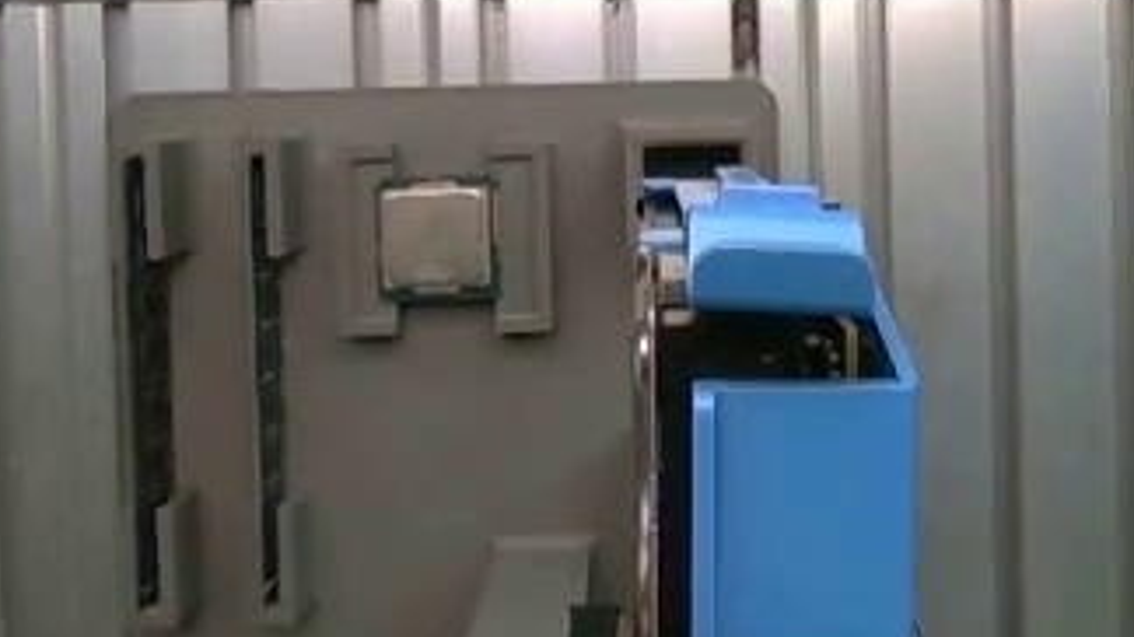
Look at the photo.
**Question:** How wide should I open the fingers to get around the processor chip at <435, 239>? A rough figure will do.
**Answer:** Around 3 cm across.

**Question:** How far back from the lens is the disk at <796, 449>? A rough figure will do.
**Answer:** Close to 11 cm.

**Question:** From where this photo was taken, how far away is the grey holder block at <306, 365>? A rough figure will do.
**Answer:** The grey holder block at <306, 365> sits about 43 cm away.

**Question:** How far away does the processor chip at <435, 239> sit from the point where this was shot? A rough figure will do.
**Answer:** 42 cm, roughly.

